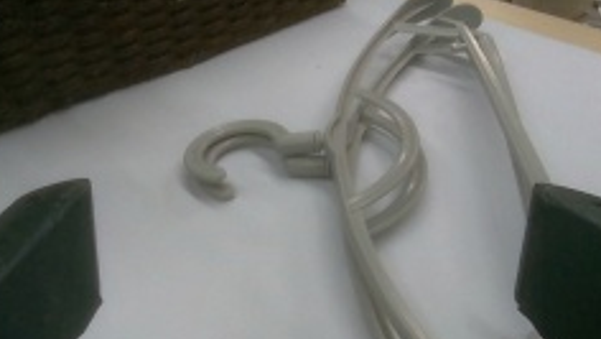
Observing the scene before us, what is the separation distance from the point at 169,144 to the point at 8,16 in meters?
0.130

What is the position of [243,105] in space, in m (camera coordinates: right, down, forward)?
(-0.042, -0.045, 0.393)

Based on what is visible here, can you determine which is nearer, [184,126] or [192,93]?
[184,126]

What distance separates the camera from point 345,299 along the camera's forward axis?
25.5cm

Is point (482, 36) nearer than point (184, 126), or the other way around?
point (184, 126)

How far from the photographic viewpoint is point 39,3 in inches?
13.61

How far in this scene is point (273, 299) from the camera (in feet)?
0.835

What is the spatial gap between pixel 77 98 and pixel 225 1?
14.1cm

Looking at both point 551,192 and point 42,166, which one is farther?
point 42,166

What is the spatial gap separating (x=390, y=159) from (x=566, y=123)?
123mm

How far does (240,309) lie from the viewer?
0.819ft

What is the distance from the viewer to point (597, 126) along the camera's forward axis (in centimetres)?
36.8

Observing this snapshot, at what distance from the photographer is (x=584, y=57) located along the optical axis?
44.4 cm

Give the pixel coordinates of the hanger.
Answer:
(380, 159)

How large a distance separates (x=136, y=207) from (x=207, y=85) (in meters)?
0.142

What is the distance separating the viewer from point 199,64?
0.446 m

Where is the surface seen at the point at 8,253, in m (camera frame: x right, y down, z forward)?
(-0.038, 0.011, 0.069)

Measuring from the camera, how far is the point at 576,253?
8.7cm
